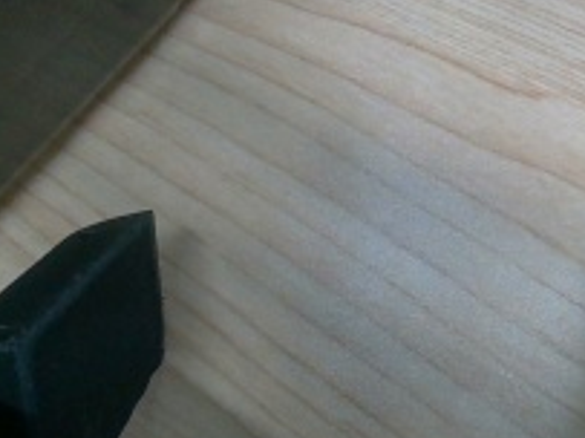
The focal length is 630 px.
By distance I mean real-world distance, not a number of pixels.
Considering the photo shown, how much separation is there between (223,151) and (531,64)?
0.064m

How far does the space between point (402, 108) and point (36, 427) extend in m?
0.085

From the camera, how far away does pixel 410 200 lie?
11.2 cm

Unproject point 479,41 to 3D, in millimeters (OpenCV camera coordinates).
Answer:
(39, -37, 128)

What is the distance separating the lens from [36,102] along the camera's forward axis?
128 mm

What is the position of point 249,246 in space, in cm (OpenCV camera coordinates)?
(-0.7, 0.5, 11.0)

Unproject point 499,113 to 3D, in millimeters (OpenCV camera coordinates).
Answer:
(40, -21, 119)

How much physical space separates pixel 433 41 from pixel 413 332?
0.063 m

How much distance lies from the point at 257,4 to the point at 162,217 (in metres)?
0.054

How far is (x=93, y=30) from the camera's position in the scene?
136 mm

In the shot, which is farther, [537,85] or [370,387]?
[537,85]

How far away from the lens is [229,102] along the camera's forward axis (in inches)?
4.94

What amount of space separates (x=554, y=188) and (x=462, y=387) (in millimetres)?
41

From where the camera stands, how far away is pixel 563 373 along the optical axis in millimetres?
95

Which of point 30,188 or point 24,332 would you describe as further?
point 30,188

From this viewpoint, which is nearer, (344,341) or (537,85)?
(344,341)

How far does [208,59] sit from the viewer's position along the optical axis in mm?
131

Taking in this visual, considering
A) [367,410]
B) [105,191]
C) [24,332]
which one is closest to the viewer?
[24,332]

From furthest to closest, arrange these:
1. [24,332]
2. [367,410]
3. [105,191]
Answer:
[105,191] > [367,410] > [24,332]

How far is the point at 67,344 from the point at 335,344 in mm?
45

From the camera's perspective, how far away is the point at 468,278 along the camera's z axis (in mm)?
104

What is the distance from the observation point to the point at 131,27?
0.136 meters

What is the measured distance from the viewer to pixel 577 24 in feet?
0.420
